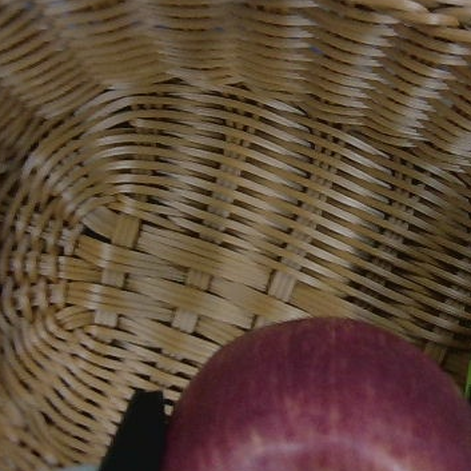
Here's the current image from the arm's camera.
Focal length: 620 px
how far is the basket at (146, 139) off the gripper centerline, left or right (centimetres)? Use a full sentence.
The sideways correction needed to align the end effector with the basket at (146, 139) is 5.7cm left.

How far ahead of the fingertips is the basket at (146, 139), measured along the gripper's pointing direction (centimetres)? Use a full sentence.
For the fingertips to be even with the basket at (146, 139), the arm must advance 7.2cm.

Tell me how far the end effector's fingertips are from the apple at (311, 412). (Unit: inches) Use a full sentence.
Right now, the apple at (311, 412) is 1.7in from the gripper tips.

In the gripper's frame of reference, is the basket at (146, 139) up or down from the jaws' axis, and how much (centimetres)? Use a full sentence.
The gripper's vertical error to the basket at (146, 139), expressed in its own frame, is 7.0cm up.

